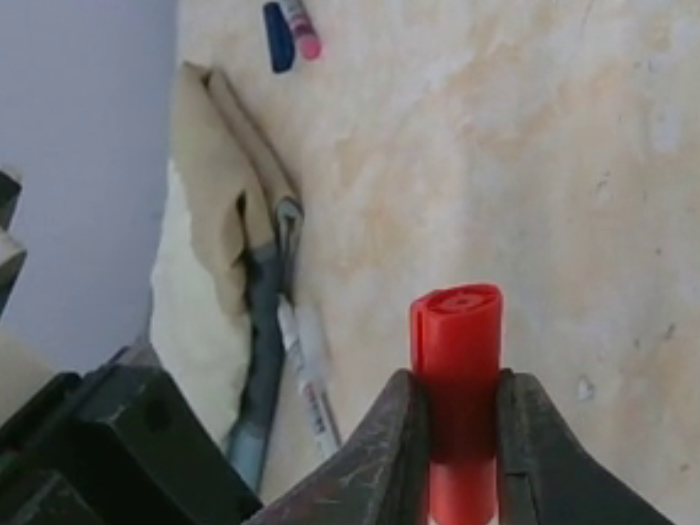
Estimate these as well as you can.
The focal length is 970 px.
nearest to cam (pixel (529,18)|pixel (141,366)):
Pixel (141,366)
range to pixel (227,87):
62.1 centimetres
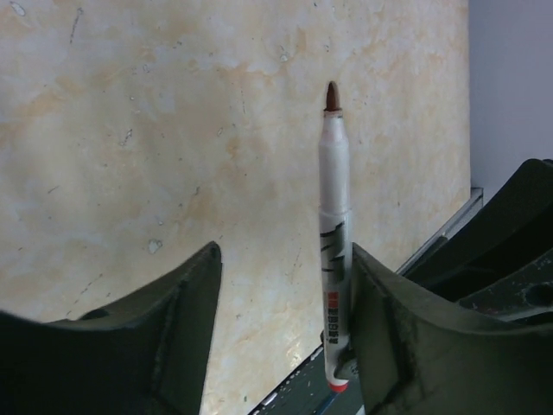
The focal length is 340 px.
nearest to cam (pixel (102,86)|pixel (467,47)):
Pixel (102,86)
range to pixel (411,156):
43.7 centimetres
